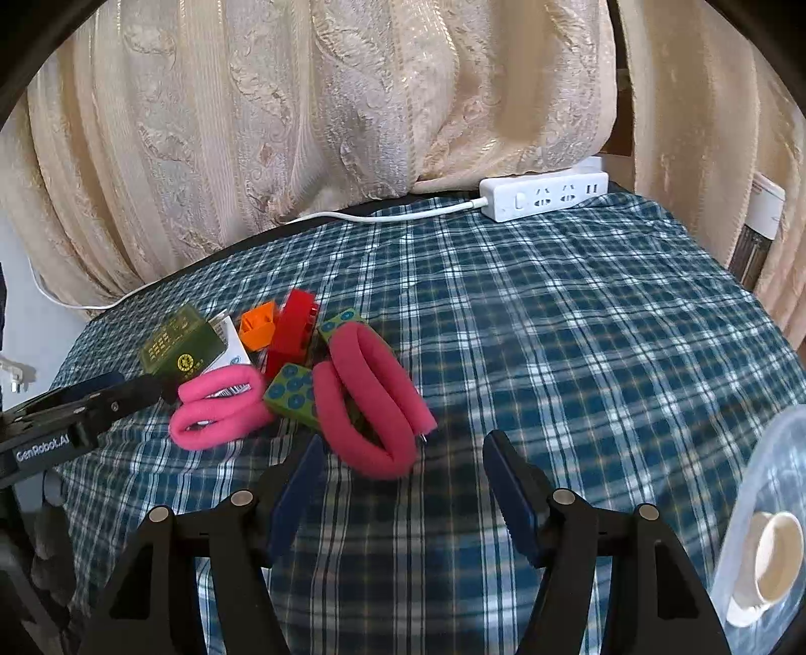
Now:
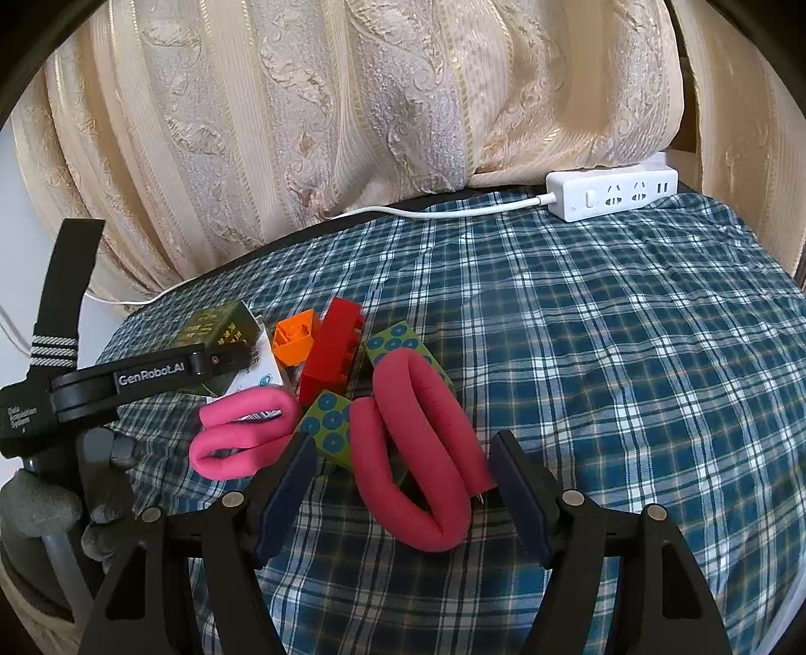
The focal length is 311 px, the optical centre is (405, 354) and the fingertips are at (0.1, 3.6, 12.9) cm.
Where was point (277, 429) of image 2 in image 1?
[247, 399]
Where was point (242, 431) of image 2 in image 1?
[216, 404]
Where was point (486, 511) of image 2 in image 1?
[424, 448]
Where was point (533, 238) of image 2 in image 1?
[465, 237]
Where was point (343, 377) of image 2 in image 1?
[303, 352]
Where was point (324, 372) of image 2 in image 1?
[286, 348]
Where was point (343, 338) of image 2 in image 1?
[301, 322]
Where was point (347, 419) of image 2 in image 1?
[308, 382]
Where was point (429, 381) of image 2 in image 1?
[377, 348]
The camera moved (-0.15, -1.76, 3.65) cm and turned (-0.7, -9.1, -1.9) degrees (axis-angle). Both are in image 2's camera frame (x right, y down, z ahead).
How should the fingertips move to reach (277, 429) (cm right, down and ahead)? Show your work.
Match in image 1: (247, 399)
Lens distortion: large, but it mostly cancels out here
Without the rotation = (247, 399) rotated by (0.7, 9.1, 1.9) degrees = (304, 388)
Parallax in y = 388 − 429 = -41 px
Pixels from centre = 388 − 354 = 34 px
Depth = (focal length × move down − pixels from centre × move ahead) / parallax = (311 × (-1.76) − 34 × 3.65) / (-41) = (-547.36 − 124.1) / (-41) = -671.46 / (-41) = 16.4 cm
Right of the camera ≈ -7.3 cm
Down from the camera ≈ 4.3 cm
Offset = (right, down, depth) − fingertips = (-7.3, 4.3, 16.4) − (0.1, 3.6, 12.9) = (-7.4, 0.7, 3.5) cm
Would closing now pinch that exact spot? no
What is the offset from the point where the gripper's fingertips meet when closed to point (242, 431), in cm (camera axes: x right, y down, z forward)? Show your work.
Match in image 1: (216, 404)
Lens distortion: too large to triangulate
Depth ≈ 15.6 cm
Right of the camera ≈ -9.3 cm
Down from the camera ≈ 4.4 cm
Offset = (right, down, depth) − fingertips = (-9.3, 4.4, 15.6) − (0.1, 3.6, 12.9) = (-9.4, 0.8, 2.7) cm
Would closing now pinch that exact spot? no
